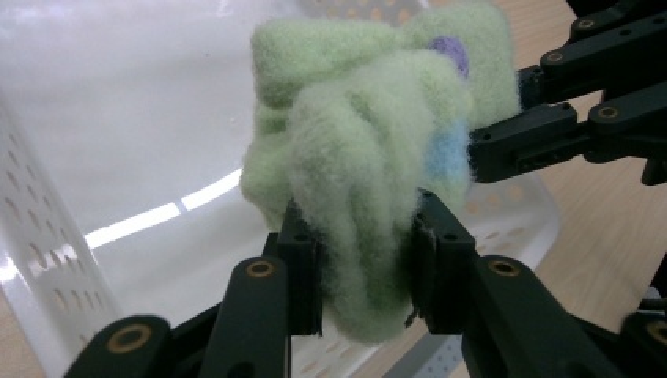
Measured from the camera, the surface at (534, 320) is 52 millimetres away.
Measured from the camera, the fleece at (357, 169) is 72 millimetres away.
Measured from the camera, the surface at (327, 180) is 71 millimetres away.
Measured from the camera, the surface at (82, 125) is 174 millimetres away.
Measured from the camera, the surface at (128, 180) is 176 millimetres away.
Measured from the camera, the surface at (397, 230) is 82 millimetres away.
